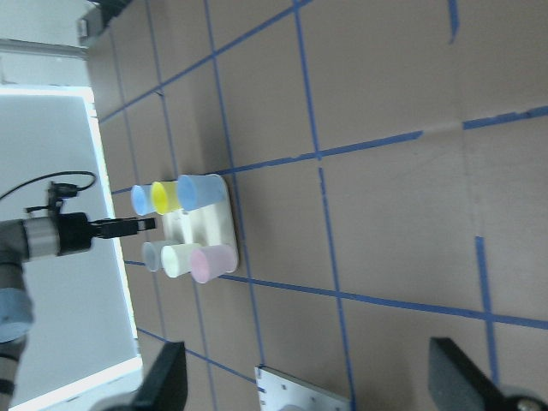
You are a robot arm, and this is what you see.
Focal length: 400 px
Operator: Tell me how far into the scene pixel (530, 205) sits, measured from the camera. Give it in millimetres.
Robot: 446 mm
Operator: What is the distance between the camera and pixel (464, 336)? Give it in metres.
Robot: 0.527 m
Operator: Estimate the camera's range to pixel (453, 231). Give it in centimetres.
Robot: 51.6 cm
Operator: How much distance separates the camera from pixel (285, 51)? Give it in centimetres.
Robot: 67.9 cm
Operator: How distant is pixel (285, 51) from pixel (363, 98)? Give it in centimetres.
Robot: 18.1 cm
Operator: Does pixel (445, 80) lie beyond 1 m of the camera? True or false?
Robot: False
